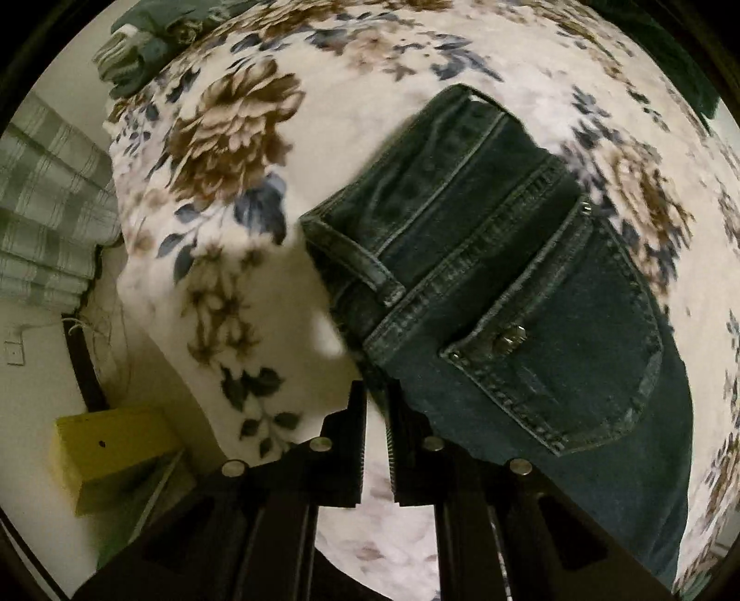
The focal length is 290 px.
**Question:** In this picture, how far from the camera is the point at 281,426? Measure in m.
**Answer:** Looks like 0.187 m.

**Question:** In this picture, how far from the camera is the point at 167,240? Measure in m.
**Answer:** Looks like 0.214 m.

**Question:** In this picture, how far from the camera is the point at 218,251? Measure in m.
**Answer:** Looks like 0.207 m.

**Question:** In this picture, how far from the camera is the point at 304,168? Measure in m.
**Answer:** Looks like 0.194 m.

